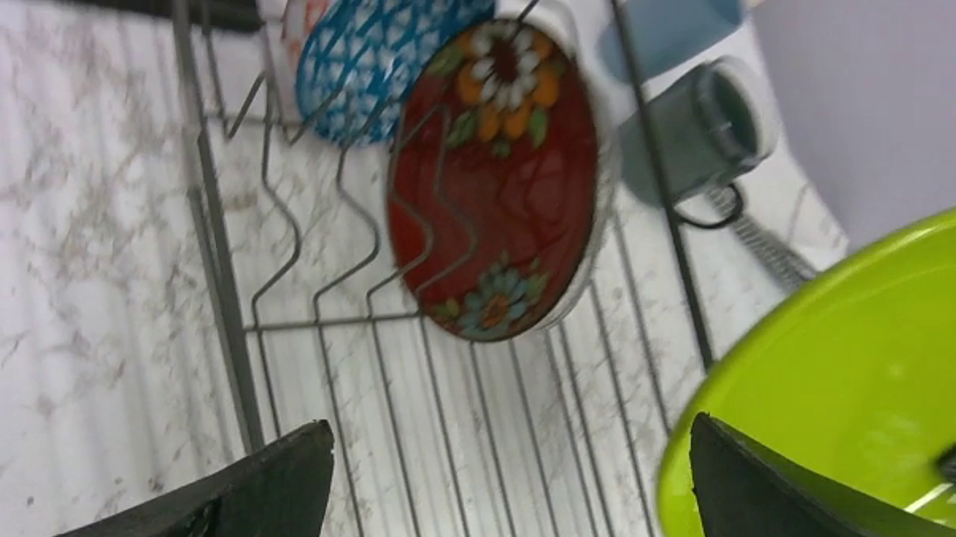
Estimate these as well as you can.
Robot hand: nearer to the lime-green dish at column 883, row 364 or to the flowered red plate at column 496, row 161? the lime-green dish
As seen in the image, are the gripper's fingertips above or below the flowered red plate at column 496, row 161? below
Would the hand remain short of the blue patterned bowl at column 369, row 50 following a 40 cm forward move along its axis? no
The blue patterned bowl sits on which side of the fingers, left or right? left
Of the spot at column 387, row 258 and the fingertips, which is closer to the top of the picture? the spot at column 387, row 258
